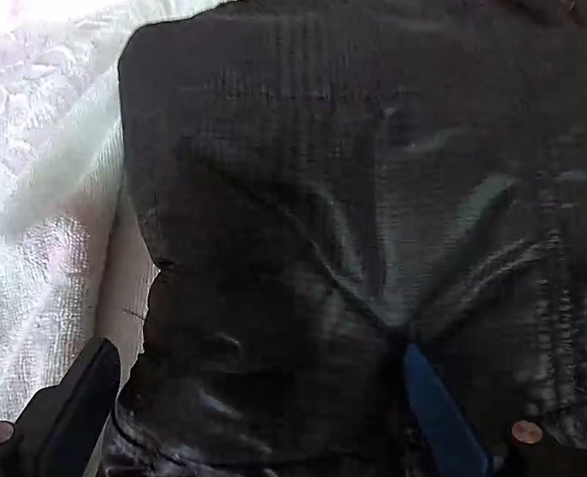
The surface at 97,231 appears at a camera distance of 16.6cm.
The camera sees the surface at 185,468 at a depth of 10.3cm.
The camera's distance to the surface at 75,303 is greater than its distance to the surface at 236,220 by 2.4cm.
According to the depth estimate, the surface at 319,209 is 12.5cm from the camera.
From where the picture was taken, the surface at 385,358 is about 11.6cm away.
